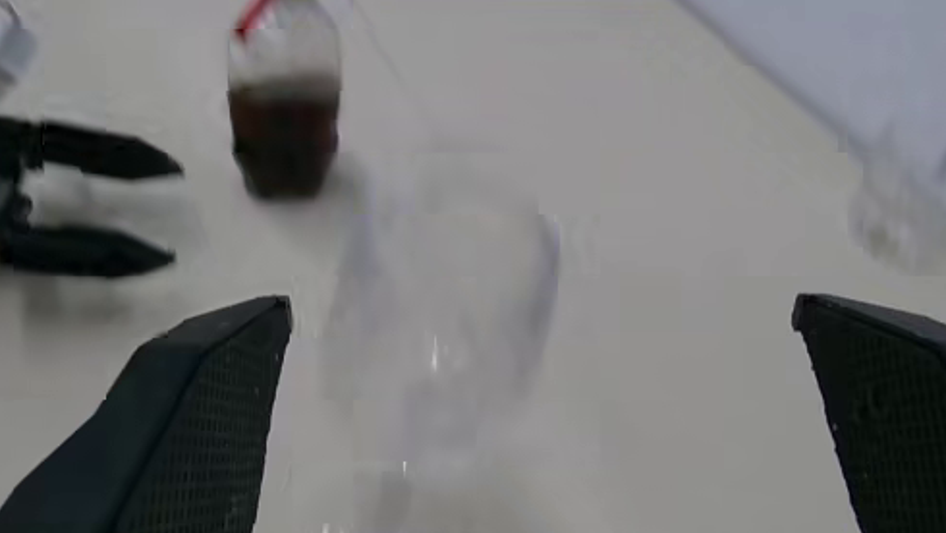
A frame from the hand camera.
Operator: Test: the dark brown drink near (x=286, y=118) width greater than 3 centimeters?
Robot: Yes.
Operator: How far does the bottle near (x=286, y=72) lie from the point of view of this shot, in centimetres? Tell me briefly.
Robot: 43 centimeters or so.
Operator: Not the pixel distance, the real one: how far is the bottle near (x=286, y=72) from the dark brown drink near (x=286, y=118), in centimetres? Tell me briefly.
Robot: 3 centimeters
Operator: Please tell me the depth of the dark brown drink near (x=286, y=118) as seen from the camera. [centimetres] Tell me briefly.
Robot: 45 centimeters or so.
